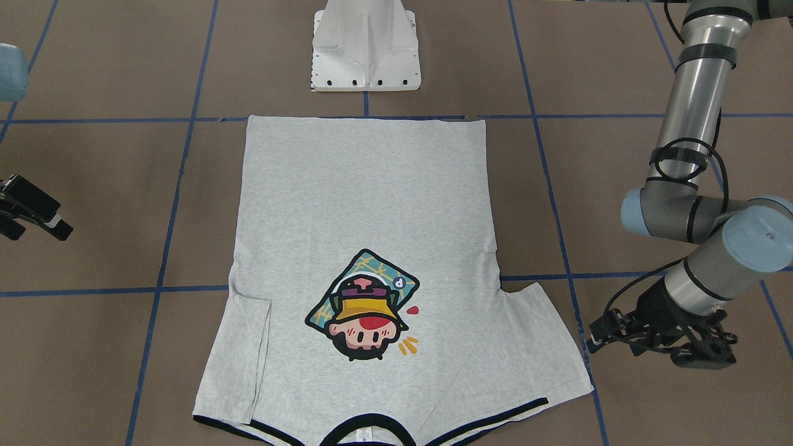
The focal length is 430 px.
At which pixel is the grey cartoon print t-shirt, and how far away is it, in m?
(367, 302), 0.811 m
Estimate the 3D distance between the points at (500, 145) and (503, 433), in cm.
59.9
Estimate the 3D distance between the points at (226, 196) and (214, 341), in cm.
29.8
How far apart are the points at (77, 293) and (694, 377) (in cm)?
115.3
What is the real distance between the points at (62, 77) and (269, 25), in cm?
49.8
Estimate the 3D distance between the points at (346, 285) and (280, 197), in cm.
24.0
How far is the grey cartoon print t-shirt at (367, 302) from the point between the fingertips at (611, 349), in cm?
43.8
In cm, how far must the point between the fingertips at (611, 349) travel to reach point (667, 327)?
13.6
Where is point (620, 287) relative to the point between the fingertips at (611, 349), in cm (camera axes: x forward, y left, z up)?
11.4, -7.4, 9.0
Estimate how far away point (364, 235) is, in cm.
87.4
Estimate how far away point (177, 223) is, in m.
0.870
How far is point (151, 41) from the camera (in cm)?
107.1
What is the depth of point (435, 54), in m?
1.090
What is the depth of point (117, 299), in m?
0.803
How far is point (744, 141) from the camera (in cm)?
102.0
